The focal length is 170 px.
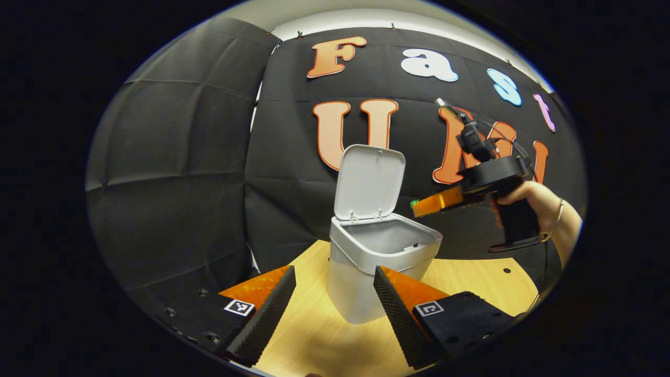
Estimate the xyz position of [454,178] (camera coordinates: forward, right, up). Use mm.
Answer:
(481, 429, 49)

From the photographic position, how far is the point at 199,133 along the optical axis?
0.440 m

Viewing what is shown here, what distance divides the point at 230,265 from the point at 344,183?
0.727 metres

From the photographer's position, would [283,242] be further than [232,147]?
Yes

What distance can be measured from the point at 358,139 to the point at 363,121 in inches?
3.36

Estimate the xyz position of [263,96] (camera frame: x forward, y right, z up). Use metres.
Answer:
(0.639, -0.355, 0.529)

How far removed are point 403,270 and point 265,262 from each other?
78.4 cm

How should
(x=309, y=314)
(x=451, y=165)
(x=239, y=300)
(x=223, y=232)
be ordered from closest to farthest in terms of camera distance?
1. (x=239, y=300)
2. (x=309, y=314)
3. (x=451, y=165)
4. (x=223, y=232)

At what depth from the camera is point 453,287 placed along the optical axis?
0.392m

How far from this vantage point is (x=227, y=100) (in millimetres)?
512

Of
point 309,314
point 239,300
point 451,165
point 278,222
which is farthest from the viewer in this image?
point 278,222

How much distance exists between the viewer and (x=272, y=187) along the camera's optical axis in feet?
2.334

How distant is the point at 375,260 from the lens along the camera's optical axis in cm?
25.1

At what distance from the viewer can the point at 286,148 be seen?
2.259 ft

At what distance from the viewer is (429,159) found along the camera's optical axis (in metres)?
0.511

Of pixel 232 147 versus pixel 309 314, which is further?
pixel 232 147

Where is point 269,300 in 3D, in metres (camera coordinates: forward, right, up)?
(0.076, -0.041, -0.078)

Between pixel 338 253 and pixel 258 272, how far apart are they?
75.4 centimetres

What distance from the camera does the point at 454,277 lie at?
17.33 inches

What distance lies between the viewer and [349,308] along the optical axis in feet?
1.031

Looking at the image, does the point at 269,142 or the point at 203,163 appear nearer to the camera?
the point at 203,163

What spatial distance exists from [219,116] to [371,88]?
645 mm

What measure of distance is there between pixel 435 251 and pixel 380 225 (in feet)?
0.668
